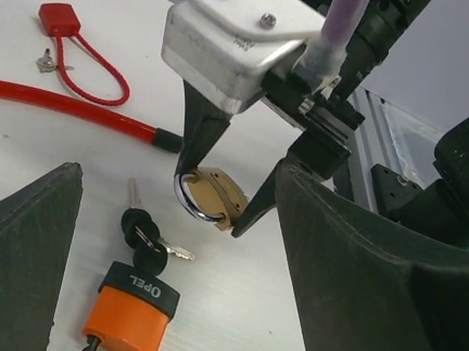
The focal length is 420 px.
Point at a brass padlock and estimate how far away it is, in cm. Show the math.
Position in the image: (214, 192)
Endpoints: (196, 170), (237, 217)
Apparent span = √((237 - 196)² + (217 - 170)²) = 62 px
Real span ≈ 4.0 cm
Depth = focal length · real span / apparent span = 420 · 4.0 / 62 = 27.1 cm
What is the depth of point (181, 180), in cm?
27.9
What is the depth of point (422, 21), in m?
0.609
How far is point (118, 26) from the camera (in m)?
0.493
